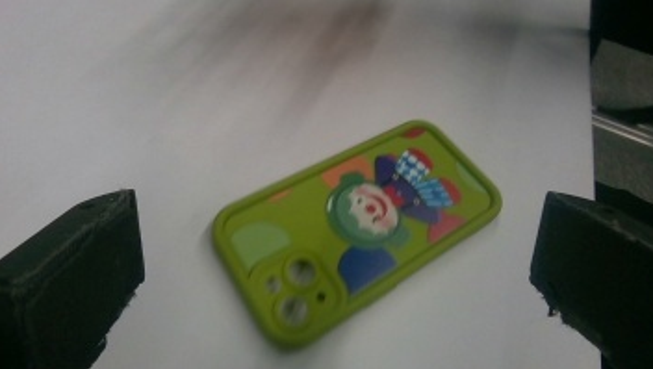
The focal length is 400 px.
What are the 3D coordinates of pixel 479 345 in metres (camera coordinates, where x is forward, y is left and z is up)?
(0.196, -0.072, -0.076)

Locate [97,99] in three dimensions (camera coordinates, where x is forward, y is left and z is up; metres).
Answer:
(0.234, 0.139, 0.052)

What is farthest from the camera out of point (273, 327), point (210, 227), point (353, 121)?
point (353, 121)

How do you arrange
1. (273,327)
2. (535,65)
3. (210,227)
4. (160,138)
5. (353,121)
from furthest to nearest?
(535,65), (353,121), (160,138), (210,227), (273,327)

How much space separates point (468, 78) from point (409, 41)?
0.177ft

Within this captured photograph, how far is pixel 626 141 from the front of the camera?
3.841ft

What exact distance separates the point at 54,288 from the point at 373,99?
0.789 ft

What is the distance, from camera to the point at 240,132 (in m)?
0.24

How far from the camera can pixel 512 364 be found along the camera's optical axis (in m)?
0.19

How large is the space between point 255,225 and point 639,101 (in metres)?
1.46

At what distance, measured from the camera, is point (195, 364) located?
6.61 inches

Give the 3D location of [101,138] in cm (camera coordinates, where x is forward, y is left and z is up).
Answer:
(22.0, 12.8, 2.6)

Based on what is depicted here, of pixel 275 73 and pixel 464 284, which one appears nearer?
pixel 464 284

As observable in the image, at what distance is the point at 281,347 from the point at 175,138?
0.428 ft

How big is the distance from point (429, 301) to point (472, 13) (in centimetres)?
26.5

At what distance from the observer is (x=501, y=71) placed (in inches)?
12.45

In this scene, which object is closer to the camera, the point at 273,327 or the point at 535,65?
the point at 273,327

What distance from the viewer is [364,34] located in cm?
31.2

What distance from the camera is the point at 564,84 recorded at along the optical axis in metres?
0.32

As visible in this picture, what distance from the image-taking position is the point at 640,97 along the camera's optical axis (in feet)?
4.14

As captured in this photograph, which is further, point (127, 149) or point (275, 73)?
point (275, 73)

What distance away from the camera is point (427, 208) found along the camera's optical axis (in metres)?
0.22
